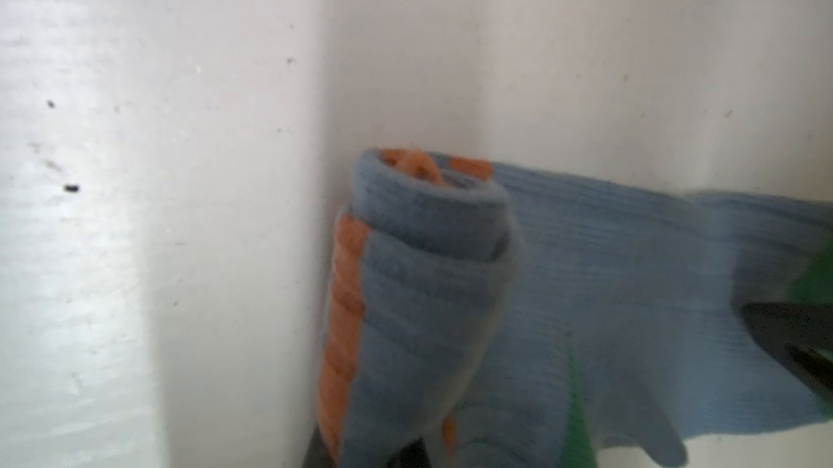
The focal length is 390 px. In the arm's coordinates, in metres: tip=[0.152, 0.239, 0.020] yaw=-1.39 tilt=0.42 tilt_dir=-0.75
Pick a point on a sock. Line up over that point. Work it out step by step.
Sock: at (612, 354)
Where the gripper would land: (340, 397)
Offset right in the image ≈ 0.089 m
Offset up in the image ≈ -0.002 m
Image right, in the arm's axes = (cos(yaw), sin(yaw)) = (cos(-1.39), sin(-1.39)) = (0.180, -0.984)
Image up, in the arm's axes = (-sin(yaw), cos(yaw)) = (0.984, 0.180)
Move = offset right × image right + offset up × image up = 0.089 × (0.180, -0.984) + (-0.002) × (0.984, 0.180) = (0.014, -0.088) m
Goal = tip + move = (0.152, 0.239) + (0.014, -0.088) = (0.166, 0.151) m
Distance to move = √(0.014² + (-0.088)²) = 0.089 m
Lined up before moving (within 0.02 m)? 0.089 ≥ 0.02, so no
